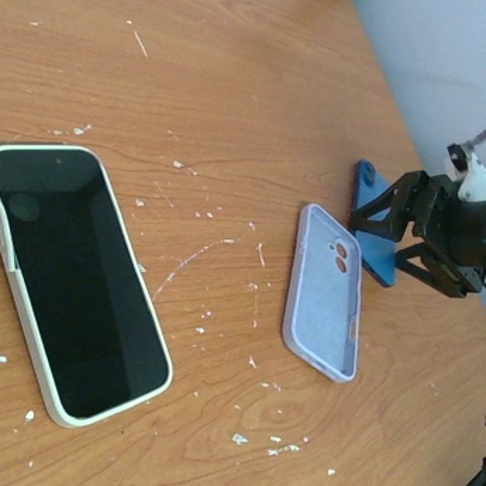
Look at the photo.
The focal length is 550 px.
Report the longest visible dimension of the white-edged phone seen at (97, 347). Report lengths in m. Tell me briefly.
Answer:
It comes to about 0.151 meters.
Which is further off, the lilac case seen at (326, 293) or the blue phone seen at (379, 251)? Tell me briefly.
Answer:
The blue phone is deeper.
